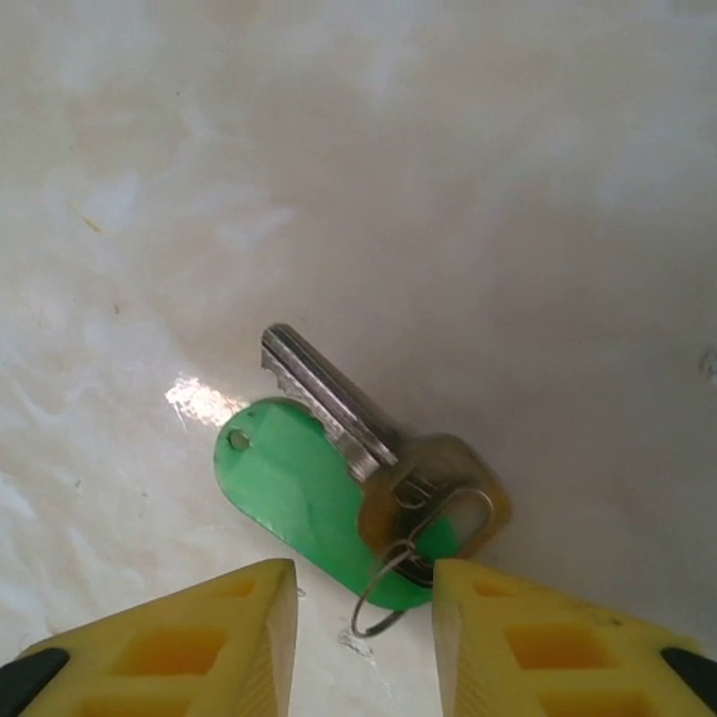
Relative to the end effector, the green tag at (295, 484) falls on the left.
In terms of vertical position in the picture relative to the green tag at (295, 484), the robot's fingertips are further down.
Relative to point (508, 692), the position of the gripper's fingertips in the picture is higher.
